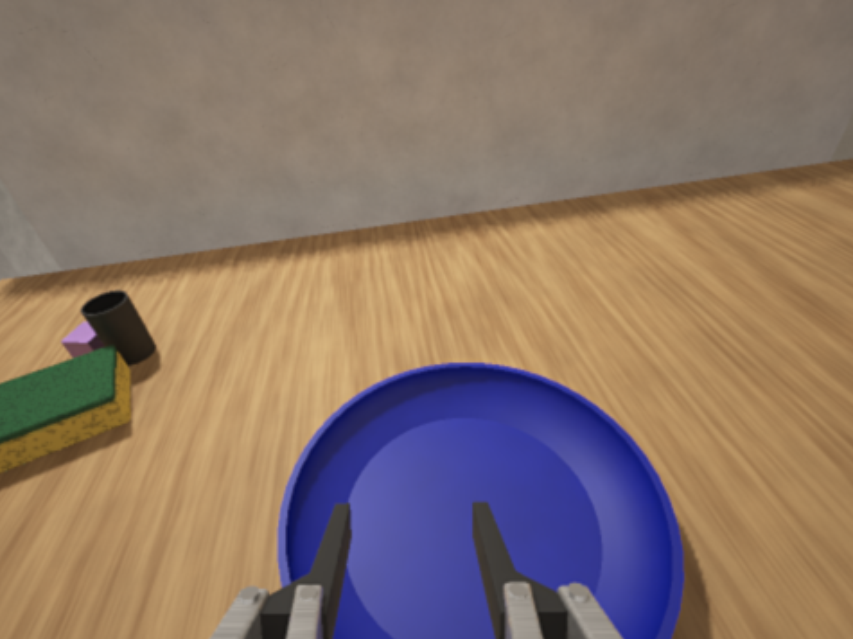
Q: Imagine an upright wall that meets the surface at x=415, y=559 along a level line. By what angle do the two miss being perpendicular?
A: ~0 deg.
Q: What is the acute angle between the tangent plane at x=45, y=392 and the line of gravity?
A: ~90 deg.
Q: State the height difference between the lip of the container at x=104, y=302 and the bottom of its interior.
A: ~5.5 centimeters.
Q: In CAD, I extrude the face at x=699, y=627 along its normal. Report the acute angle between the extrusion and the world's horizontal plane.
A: ~90 deg.
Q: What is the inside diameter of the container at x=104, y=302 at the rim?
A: ~3.3 centimeters.
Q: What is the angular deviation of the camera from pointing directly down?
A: ~52 deg.
